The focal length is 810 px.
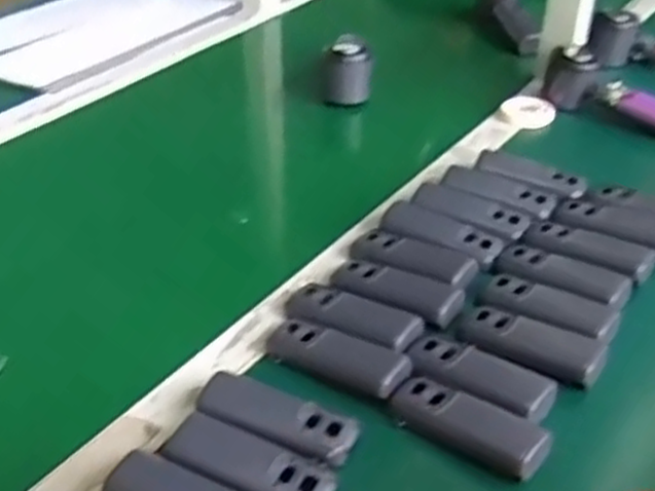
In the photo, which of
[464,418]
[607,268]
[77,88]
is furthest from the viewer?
[77,88]

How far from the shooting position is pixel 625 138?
91.3cm

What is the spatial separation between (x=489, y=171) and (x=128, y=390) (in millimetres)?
444

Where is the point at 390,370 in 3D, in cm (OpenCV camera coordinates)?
(4.2, 8.7, 55.4)

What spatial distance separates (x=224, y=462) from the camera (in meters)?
0.48

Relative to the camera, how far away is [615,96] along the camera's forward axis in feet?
2.98

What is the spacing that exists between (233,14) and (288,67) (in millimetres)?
135

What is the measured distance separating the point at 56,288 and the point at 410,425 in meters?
0.47

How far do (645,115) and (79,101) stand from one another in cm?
63.6

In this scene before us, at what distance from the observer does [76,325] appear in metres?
0.86

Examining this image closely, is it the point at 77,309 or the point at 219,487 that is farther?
the point at 77,309

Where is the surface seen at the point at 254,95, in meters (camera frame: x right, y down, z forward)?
(-0.109, -0.212, 1.234)

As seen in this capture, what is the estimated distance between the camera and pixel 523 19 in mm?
1152

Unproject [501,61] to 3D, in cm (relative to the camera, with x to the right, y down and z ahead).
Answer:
(21.6, -22.4, 107.4)

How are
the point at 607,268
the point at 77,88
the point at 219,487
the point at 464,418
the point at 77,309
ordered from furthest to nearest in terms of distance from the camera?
the point at 77,88 → the point at 77,309 → the point at 607,268 → the point at 464,418 → the point at 219,487

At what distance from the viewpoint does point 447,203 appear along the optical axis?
0.73 metres

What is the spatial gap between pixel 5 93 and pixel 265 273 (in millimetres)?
483

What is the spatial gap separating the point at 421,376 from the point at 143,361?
427 mm

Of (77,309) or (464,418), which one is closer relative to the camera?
(464,418)

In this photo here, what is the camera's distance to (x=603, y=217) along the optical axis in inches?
28.58

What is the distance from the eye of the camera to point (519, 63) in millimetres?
1077

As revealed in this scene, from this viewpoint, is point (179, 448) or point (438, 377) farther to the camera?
point (438, 377)

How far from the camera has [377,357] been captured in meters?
0.56
